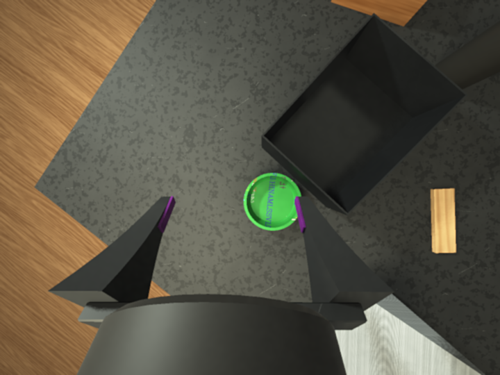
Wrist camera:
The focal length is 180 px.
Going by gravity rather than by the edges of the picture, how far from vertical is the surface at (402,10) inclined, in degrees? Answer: 0
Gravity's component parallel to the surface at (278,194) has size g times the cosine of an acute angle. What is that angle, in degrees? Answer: 90
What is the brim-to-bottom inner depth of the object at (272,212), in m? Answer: 0.014
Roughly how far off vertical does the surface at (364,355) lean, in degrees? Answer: 20
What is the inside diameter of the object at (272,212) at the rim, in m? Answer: 0.068
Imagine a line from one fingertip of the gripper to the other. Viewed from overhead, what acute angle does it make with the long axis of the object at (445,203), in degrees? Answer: 87
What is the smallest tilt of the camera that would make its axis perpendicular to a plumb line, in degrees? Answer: 86
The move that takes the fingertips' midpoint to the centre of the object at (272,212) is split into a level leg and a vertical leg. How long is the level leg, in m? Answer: 0.033
